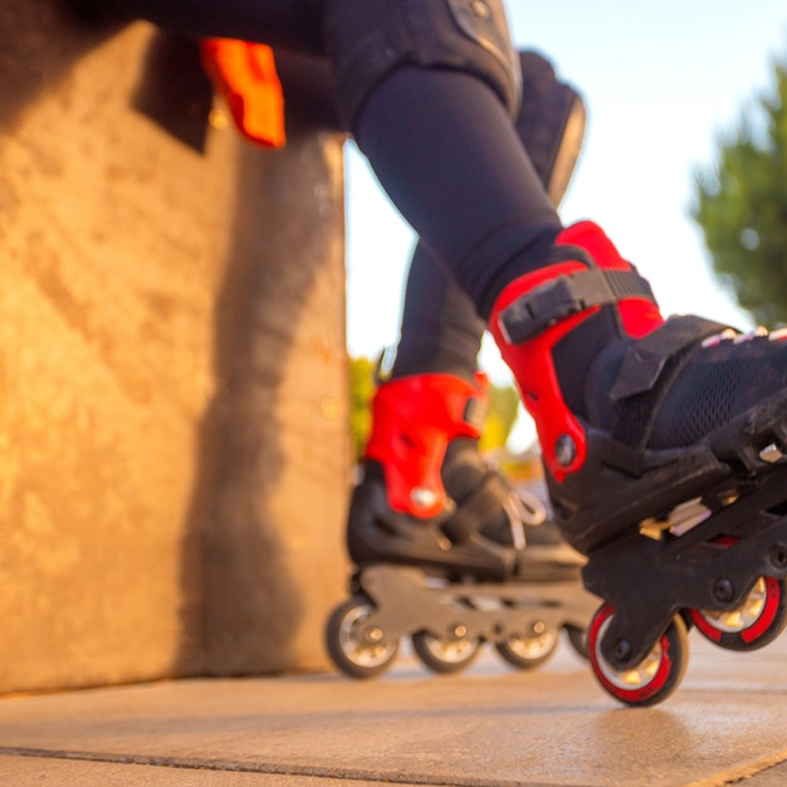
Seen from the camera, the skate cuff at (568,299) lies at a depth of 0.979m.
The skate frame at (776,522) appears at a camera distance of 0.913m.
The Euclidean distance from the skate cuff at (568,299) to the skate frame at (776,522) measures 0.180m.
